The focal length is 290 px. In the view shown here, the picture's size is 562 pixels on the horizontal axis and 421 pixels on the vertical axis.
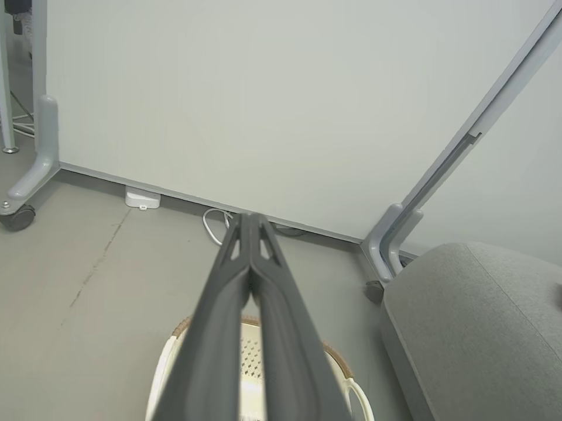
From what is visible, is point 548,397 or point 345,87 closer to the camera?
point 548,397

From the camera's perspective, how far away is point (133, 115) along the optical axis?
62.9 cm

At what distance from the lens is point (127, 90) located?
59.5 cm

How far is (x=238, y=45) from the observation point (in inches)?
22.51

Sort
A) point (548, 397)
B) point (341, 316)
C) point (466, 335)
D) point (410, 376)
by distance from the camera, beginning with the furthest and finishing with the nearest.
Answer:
point (341, 316) → point (410, 376) → point (466, 335) → point (548, 397)

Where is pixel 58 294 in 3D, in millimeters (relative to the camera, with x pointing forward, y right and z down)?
(513, -430, 164)

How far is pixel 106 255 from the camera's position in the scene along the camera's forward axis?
0.62 meters

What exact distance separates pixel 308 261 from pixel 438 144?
483 mm

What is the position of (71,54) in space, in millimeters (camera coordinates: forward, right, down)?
(537, -435, -327)

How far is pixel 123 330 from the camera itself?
1.698 feet

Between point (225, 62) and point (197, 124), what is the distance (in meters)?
0.15

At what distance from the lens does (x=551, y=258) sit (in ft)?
3.70

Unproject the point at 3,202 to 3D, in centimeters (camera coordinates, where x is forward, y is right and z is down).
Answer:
(53.1, -57.8, -1.5)

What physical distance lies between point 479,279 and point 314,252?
47.3 centimetres

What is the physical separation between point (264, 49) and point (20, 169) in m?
0.73

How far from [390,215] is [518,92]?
0.43m

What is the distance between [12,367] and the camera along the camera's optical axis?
0.40 meters

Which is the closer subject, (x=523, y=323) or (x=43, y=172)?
(x=523, y=323)

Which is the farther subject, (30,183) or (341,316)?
(341,316)

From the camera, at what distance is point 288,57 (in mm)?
598

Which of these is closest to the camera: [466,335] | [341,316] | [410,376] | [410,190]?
[466,335]

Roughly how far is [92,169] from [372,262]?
84.9 cm

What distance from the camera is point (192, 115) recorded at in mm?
646
